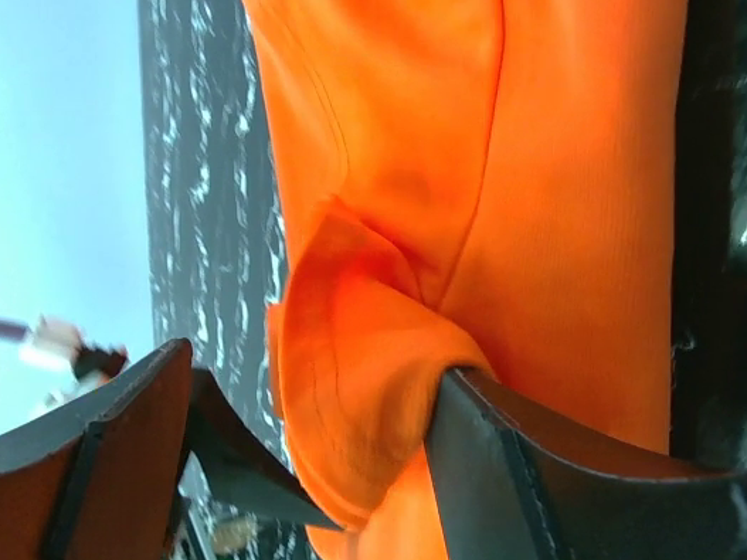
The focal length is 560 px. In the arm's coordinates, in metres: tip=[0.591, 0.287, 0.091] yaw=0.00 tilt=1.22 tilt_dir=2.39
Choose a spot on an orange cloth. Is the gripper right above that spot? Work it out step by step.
Orange cloth: pixel (469, 84)
Spot straight below the gripper: (301, 347)
Error right in the image: about 0.010 m
Error up in the image: about 0.069 m
Image right, in the arm's axes = (cos(yaw), sin(yaw)) = (cos(0.00), sin(0.00)) = (1.000, 0.000)
Image up, in the arm's axes = (-sin(yaw), cos(yaw)) = (0.000, 1.000)
Move = error right * image right + error up * image up = 0.010 * (1.000, 0.000) + 0.069 * (0.000, 1.000) = (0.010, 0.069) m
Goal = tip + move = (0.591, 0.287) + (0.010, 0.069) = (0.601, 0.356) m
Length of the move = sqrt(0.010^2 + 0.069^2) = 0.070 m
Lined up (within 0.02 m)? 0.070 >= 0.02, so no
